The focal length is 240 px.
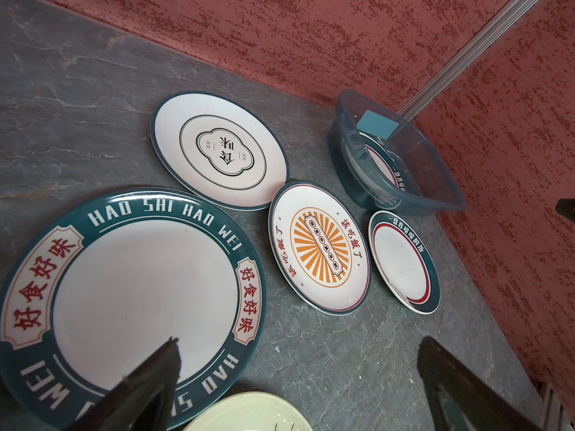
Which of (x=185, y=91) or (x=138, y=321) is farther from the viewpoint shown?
(x=185, y=91)

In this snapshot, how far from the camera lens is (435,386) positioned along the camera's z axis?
8.2 cm

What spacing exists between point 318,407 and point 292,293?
0.350 feet

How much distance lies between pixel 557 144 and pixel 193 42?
2.550 feet

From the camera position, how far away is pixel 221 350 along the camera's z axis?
0.213m

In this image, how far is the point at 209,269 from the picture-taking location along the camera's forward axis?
0.244m

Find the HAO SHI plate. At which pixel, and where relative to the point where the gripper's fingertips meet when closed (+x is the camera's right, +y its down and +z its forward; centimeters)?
(144, 291), offset (-12.2, 0.8, 11.3)

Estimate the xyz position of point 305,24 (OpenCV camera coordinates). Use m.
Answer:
(0.034, -0.328, 0.443)

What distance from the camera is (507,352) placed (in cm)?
50.2

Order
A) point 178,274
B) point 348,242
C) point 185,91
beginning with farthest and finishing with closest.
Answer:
point 348,242 > point 185,91 > point 178,274

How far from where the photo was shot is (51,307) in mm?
173

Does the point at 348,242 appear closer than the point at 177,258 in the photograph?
No

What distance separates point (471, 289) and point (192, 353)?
0.623m

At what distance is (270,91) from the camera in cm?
48.4

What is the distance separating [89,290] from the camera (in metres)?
0.189

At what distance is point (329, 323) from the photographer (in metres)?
0.297

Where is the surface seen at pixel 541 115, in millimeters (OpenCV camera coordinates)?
(588, -217, 530)

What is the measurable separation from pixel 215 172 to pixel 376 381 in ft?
1.023
